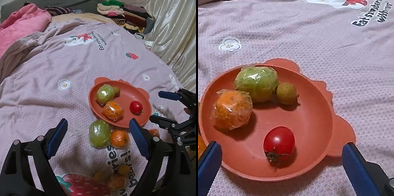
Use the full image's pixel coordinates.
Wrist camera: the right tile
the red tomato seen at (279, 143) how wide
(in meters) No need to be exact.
Roughly 0.03 m
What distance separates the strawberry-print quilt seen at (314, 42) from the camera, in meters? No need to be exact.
Roughly 0.28 m
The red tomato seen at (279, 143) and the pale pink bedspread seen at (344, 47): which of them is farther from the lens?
The pale pink bedspread
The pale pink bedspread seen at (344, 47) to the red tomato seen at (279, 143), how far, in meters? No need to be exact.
Roughly 0.19 m
